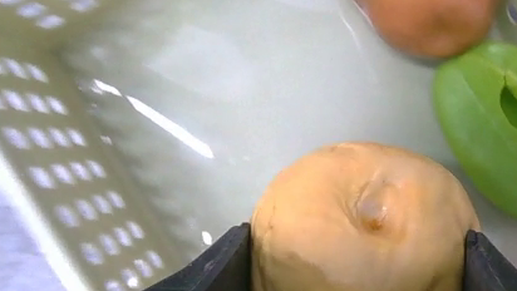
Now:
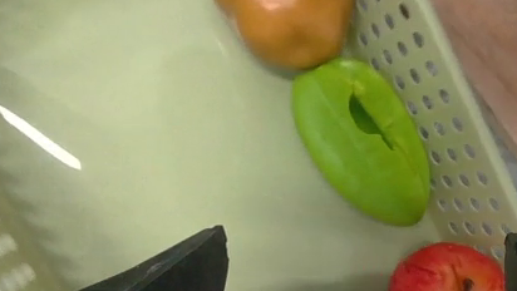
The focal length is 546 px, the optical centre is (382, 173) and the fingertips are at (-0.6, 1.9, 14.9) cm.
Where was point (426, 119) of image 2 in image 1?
out of view
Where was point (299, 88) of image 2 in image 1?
[441, 80]
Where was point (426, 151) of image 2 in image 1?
out of view
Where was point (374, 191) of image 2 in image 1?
out of view
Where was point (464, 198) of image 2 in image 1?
out of view
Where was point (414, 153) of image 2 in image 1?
out of view
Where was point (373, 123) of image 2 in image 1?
out of view
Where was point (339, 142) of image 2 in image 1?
[488, 141]
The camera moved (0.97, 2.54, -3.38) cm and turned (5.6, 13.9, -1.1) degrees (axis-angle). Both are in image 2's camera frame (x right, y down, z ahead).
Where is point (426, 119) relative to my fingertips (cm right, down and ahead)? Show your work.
In image 1: out of view, so can't triangulate
Depth by eye: about 28.3 cm
Right of the camera = (x - centre x) * depth / focal length = (426 - 382) * 28.3 / 546 = 2.3 cm
Down from the camera = (y - centre y) * depth / focal length = (119 - 173) * 28.3 / 546 = -2.8 cm
Offset = (right, down, depth) - fingertips = (2.3, -2.8, 28.3) - (-0.6, 1.9, 14.9) = (2.9, -4.7, 13.4) cm
If I closed now, would that point be between the fingertips? no
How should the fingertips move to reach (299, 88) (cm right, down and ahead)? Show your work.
In image 1: (441, 80)
Lens distortion: small
With the camera's turn undone = (441, 80) rotated by (-5.6, -13.9, 1.1) degrees = (309, 134)
Disparity in y = 134 - 88 = 46 px
Pixels from centre = 134 - 173 = -39 px
Depth = (focal length * move down - pixels from centre * move ahead) / disparity = (546 * 2.54 - (-39) * (-3.38)) / 46 = (1386.84 - 131.82) / 46 = 1255.02 / 46 = 27.3 cm
Right of the camera = (x - centre x) * depth / focal length = (299 - 382) * 27.3 / 546 = -4.2 cm
Down from the camera = (y - centre y) * depth / focal length = (88 - 173) * 27.3 / 546 = -4.2 cm
Offset = (right, down, depth) - fingertips = (-4.2, -4.2, 27.3) - (-0.6, 1.9, 14.9) = (-3.6, -6.1, 12.4) cm
If I closed now, would that point be between the fingertips? no
